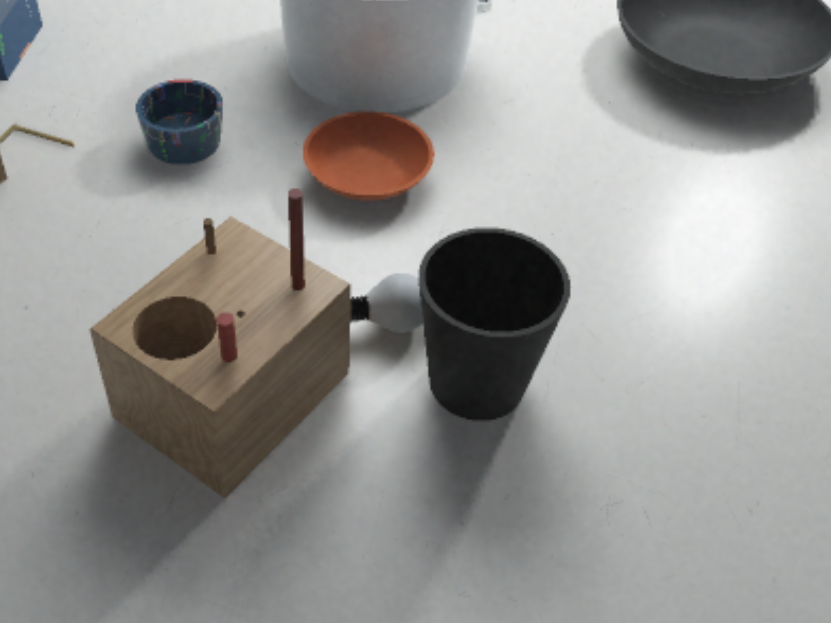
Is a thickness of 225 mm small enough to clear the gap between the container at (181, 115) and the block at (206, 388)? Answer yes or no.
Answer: No
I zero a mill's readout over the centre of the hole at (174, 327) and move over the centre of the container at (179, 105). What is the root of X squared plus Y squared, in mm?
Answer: Roughly 218 mm
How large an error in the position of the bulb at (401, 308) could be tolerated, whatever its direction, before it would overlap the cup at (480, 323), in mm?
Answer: Roughly 13 mm
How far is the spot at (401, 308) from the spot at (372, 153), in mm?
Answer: Roughly 152 mm
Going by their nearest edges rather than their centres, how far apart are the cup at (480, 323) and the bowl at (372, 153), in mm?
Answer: Roughly 103 mm
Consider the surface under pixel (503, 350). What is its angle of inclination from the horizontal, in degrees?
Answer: Roughly 82°
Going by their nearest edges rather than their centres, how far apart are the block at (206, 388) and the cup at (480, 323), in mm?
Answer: Roughly 32 mm
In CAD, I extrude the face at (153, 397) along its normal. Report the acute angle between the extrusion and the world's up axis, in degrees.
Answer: Roughly 90°
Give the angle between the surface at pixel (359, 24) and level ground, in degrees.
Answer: Roughly 89°
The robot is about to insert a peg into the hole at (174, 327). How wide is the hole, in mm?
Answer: Roughly 38 mm
